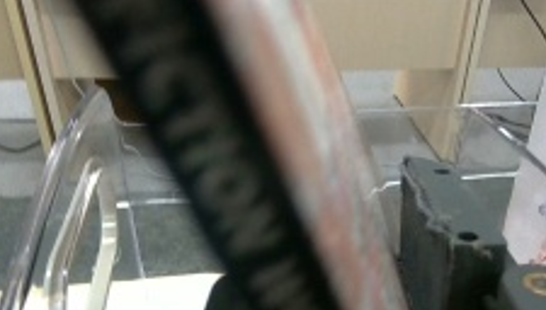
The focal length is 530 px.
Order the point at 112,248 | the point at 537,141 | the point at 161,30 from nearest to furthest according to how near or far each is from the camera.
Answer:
1. the point at 161,30
2. the point at 112,248
3. the point at 537,141

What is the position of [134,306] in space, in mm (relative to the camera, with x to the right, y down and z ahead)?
(-77, 86, 303)

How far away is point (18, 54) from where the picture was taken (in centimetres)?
140.6

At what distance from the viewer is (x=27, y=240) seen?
0.128 m

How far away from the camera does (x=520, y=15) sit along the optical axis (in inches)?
57.61

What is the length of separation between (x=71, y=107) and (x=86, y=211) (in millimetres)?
1508

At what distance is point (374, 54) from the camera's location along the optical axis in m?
1.494

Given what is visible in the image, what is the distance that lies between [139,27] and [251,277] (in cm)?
2.5

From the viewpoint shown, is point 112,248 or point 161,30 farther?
point 112,248

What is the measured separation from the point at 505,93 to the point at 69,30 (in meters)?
1.533

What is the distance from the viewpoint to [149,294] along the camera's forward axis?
311 mm

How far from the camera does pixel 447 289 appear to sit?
77 millimetres

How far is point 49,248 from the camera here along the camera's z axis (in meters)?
0.135

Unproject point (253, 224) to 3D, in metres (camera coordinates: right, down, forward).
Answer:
(-0.002, 0.006, 0.049)

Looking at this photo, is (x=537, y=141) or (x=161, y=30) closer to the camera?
(x=161, y=30)

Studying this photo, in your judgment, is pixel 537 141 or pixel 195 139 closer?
pixel 195 139

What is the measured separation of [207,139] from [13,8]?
146.6cm

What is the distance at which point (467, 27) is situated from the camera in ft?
4.823

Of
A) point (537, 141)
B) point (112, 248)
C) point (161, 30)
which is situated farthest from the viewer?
point (537, 141)

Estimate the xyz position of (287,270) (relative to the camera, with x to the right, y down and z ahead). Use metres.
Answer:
(0.002, 0.011, 0.051)

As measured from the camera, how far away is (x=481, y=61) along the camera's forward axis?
154.4cm
